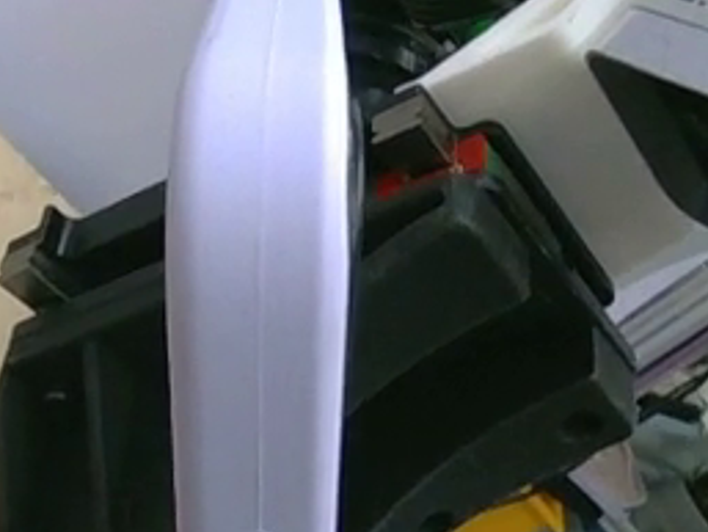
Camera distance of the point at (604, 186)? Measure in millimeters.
201mm.
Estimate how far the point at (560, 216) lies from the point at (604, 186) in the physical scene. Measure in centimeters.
0.9cm.
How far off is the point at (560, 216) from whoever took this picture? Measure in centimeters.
20.6cm.
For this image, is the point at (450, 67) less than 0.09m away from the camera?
No.
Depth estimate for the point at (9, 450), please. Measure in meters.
0.215m.
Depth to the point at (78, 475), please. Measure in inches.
8.3in.
